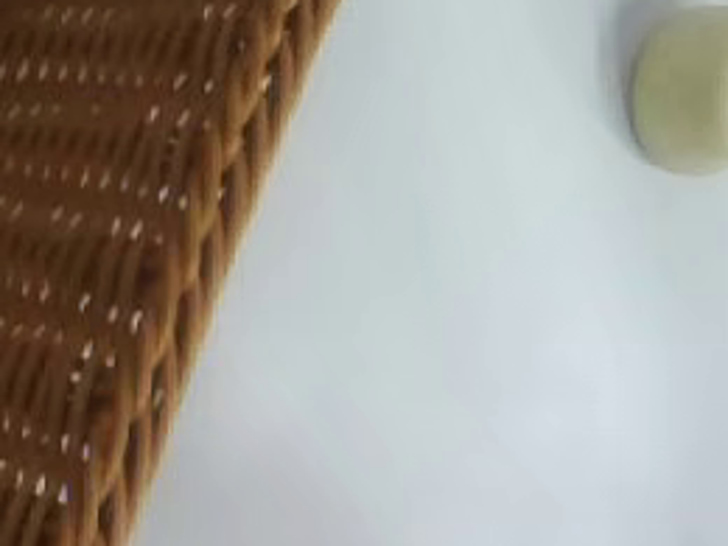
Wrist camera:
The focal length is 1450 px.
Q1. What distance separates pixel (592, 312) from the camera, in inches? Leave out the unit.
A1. 18.6

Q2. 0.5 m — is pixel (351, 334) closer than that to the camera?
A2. yes

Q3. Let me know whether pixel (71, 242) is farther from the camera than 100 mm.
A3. yes

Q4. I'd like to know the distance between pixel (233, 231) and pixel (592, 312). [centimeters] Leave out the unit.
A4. 24.2

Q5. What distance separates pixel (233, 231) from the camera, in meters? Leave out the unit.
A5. 0.251

